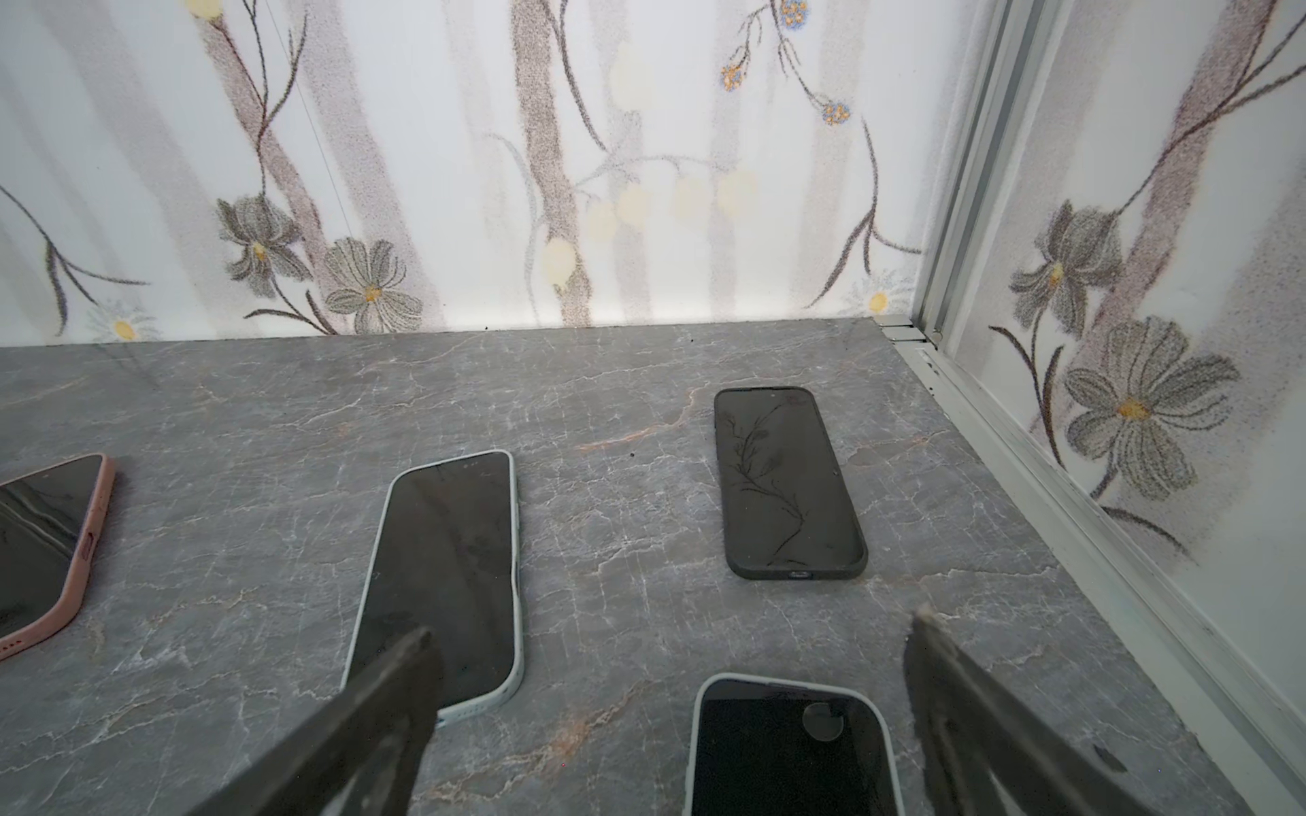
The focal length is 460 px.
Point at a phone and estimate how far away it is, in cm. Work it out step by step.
Position in the image: (786, 505)
Opposite edges: (721, 488), (842, 479)
Size in pixels = √((842 − 721)² + (488 − 479)²) = 121 px
Physical size ≈ 7.3 cm
Depth = focal length × physical size / size in pixels = 460 × 7.3 / 121 = 27.8 cm
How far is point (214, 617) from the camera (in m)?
0.232
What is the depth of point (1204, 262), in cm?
25.7
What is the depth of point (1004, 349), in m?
0.413
